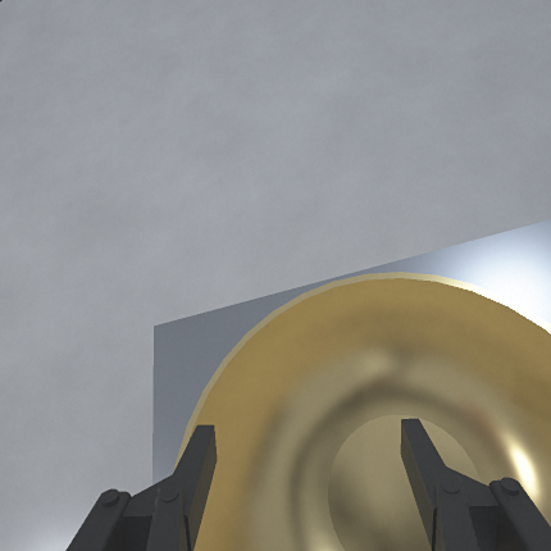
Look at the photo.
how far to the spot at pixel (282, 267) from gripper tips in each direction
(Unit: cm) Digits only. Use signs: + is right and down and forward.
-1, -2, 15
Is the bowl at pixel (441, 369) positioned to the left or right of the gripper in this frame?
right
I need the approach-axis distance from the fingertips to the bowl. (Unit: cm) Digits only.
7
